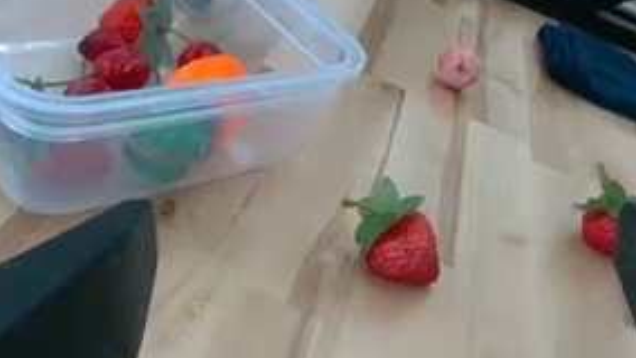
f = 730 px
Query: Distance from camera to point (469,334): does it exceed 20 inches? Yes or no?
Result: no
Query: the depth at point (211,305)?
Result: 12.1 inches
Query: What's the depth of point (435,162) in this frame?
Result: 18.1 inches
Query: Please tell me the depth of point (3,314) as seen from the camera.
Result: 2.8 inches
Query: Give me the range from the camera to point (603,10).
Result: 31.6 inches
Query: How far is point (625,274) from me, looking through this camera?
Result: 4.2 inches
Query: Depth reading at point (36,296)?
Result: 2.9 inches
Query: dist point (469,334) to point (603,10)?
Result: 23.0 inches
